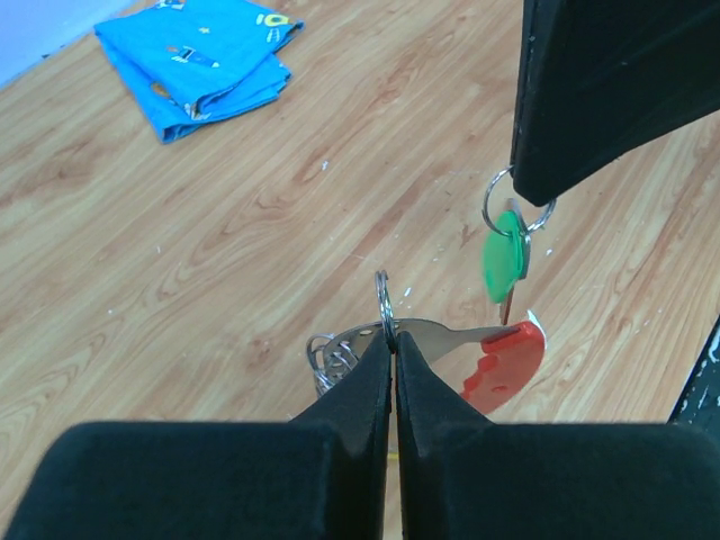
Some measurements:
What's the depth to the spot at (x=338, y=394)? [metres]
Looks like 0.09 metres.
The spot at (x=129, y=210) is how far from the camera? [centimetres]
I'd estimate 46 centimetres.
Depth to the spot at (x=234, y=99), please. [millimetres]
The depth is 503 millimetres.
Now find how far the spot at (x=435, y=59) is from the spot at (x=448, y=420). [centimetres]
I get 51 centimetres.
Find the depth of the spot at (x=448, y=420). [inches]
Approximately 3 inches.
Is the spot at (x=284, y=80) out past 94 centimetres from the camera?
no
